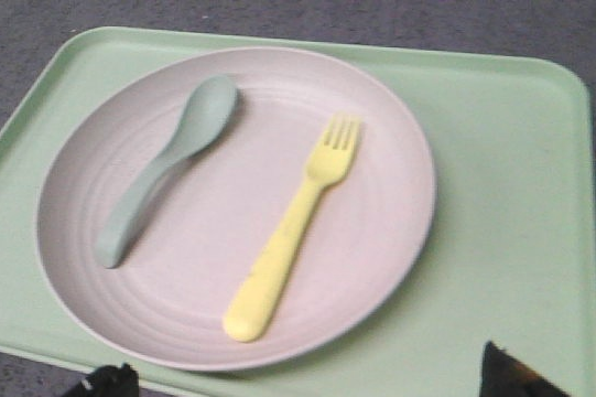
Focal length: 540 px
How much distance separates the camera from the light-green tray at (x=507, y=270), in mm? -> 291
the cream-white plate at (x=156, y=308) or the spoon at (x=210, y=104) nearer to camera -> cream-white plate
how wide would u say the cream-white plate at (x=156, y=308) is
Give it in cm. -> 21.8
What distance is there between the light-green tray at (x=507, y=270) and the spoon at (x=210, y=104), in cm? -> 21.3
